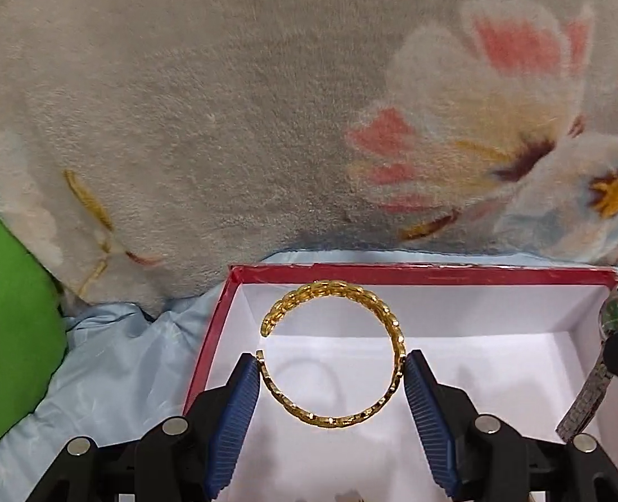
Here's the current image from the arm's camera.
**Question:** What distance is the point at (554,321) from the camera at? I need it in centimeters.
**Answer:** 26.1cm.

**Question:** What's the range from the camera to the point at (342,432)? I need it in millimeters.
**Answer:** 238mm.

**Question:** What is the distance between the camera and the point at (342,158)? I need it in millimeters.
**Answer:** 238mm.

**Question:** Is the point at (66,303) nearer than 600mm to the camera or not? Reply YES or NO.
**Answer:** YES.

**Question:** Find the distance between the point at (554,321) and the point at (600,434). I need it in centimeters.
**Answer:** 12.1cm.

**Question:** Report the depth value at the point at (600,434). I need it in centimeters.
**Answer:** 18.8cm.

